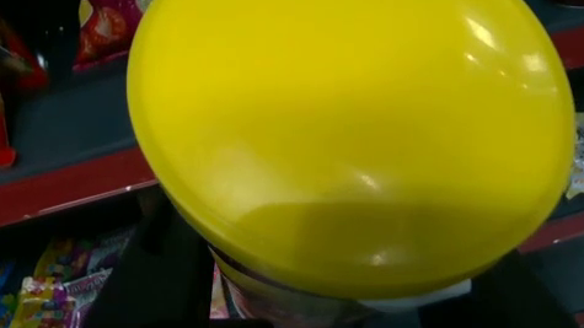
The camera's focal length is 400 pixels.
pixel (3, 297) observed depth:
776 mm
farthest of pixel (54, 176) and pixel (27, 74):
pixel (27, 74)
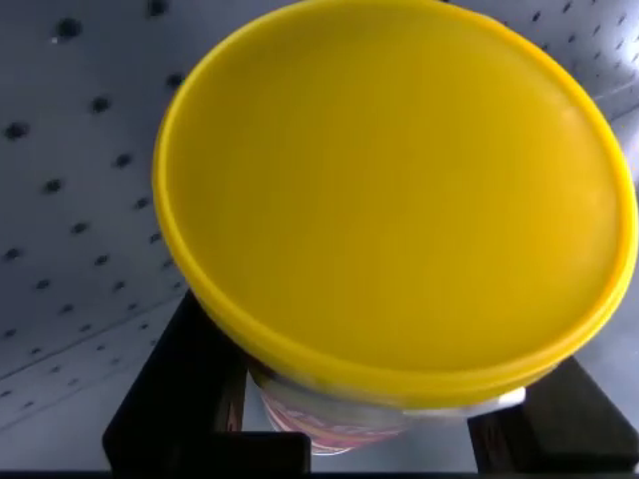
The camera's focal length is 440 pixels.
pixel (43, 363) observed depth:
244 mm
farthest of pixel (85, 55) and pixel (163, 282):
pixel (163, 282)
